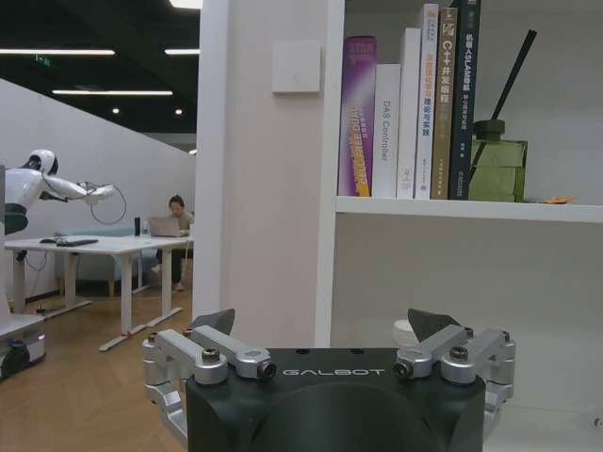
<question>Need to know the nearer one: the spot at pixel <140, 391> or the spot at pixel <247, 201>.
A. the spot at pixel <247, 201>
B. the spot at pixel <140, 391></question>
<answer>A</answer>
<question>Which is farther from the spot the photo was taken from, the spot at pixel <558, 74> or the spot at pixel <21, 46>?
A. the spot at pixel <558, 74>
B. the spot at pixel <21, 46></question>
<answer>B</answer>
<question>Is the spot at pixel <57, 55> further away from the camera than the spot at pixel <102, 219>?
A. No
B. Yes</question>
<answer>B</answer>
